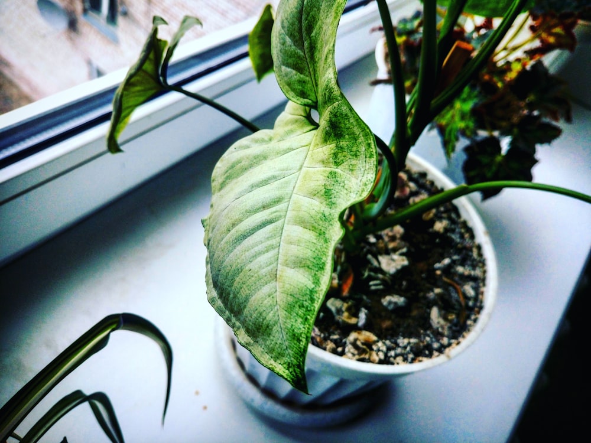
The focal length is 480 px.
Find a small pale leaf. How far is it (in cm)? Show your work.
Pixel: (262, 44)
Edge pixels: (259, 81), (265, 6)
Size in pixels = √((265 − 259)² + (81 − 6)²) = 75 px
Actual size ≈ 5.2 cm
Depth = focal length × actual size / size in pixels = 480 × 5.2 / 75 = 33.3 cm
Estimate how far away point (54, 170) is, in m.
0.366
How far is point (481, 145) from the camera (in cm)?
40.8
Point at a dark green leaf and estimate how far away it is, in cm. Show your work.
Pixel: (137, 85)
Edge pixels: (109, 150), (166, 22)
Size in pixels = √((166 − 109)² + (150 − 22)²) = 140 px
Actual size ≈ 8.5 cm
Depth = focal length × actual size / size in pixels = 480 × 8.5 / 140 = 29.1 cm
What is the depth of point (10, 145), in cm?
36.0
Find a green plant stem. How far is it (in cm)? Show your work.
Pixel: (216, 106)
Edge pixels: (166, 84), (258, 129)
Size in pixels = √((258 − 166)² + (129 − 84)²) = 102 px
Actual size ≈ 6.6 cm
Depth = focal length × actual size / size in pixels = 480 × 6.6 / 102 = 31.1 cm
